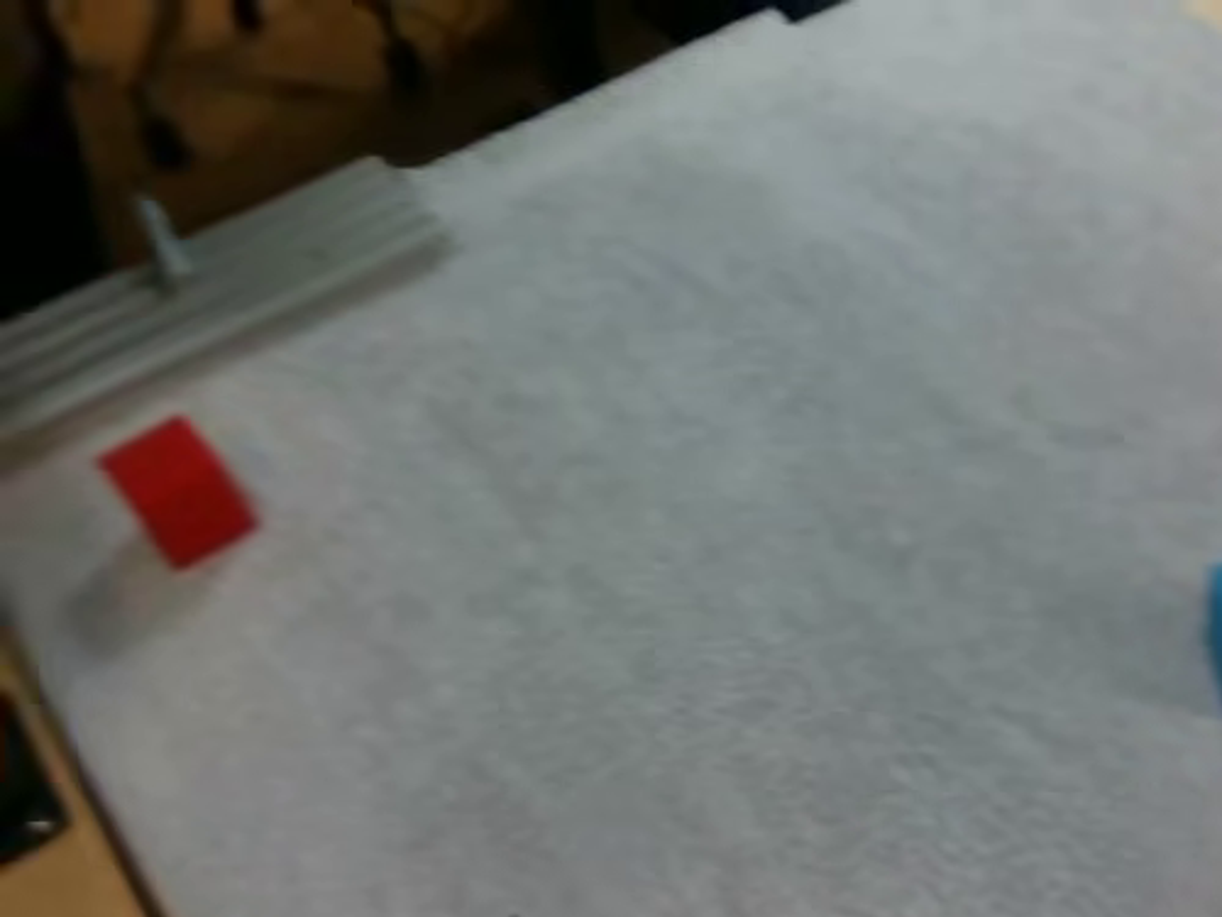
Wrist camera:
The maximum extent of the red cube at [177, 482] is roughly 2.1 inches.
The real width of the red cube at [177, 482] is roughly 1.5 inches.
